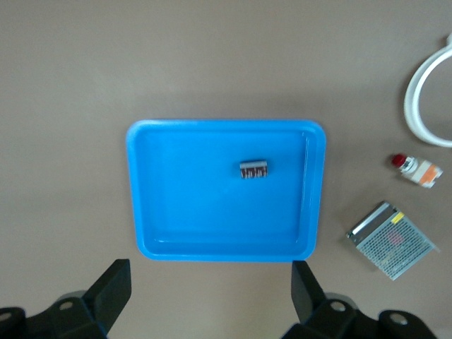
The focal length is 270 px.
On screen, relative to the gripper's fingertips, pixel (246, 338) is lower.
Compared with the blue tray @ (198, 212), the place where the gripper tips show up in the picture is lower.
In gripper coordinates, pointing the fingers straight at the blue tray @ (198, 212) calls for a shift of 2 inches to the left and 2 inches down.
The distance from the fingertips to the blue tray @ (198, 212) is 14 inches.
